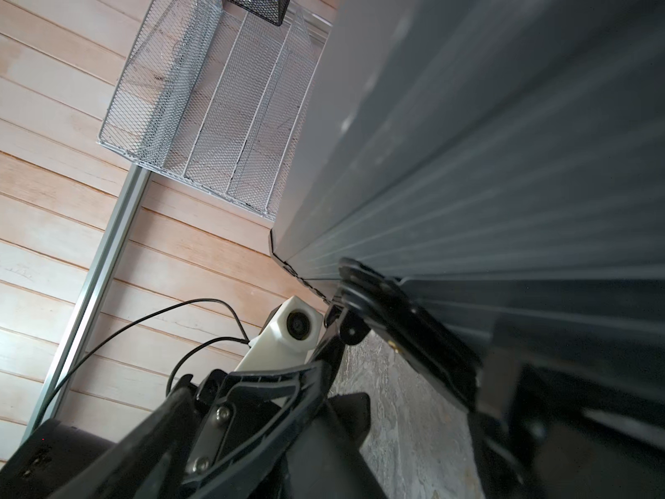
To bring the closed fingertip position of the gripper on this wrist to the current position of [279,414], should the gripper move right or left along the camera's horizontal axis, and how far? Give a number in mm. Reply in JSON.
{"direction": "left", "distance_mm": 21}

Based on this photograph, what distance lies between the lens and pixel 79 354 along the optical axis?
520 millimetres

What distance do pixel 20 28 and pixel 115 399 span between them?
66.2 cm

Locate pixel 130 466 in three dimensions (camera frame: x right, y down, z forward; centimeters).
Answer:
(-4.4, 4.4, 6.1)

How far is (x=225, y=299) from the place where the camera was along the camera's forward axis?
0.574 meters

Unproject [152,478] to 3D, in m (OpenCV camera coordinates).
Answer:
(-0.042, 0.050, 0.065)

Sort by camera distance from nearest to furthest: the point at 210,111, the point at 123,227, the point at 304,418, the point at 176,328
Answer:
the point at 304,418 → the point at 210,111 → the point at 123,227 → the point at 176,328

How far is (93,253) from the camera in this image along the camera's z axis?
52.7 centimetres

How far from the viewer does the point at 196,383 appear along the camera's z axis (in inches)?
22.21

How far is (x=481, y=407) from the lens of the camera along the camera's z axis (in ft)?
0.219

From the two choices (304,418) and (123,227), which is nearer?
(304,418)

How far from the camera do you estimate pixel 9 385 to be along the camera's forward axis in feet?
1.648

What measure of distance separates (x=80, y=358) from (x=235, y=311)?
0.938 ft

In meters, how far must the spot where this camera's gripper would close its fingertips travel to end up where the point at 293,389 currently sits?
0.030

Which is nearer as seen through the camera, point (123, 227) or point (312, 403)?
point (312, 403)

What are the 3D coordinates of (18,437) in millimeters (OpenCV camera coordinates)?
(-567, 318, 503)

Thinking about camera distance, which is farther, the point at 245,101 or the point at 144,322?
the point at 144,322

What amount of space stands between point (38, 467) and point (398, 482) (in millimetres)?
226

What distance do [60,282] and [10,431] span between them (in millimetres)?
258

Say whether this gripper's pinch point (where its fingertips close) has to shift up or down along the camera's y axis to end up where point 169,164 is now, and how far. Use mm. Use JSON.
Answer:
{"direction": "up", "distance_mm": 196}

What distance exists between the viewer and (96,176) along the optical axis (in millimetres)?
525

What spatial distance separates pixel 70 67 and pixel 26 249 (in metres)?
0.326

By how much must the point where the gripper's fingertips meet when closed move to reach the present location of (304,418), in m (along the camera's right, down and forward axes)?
(-0.011, 0.008, 0.007)

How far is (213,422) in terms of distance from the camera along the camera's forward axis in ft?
0.425

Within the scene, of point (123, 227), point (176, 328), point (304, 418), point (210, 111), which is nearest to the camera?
point (304, 418)

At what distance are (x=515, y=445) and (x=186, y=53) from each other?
0.655 meters

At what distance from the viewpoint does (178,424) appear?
7.6 centimetres
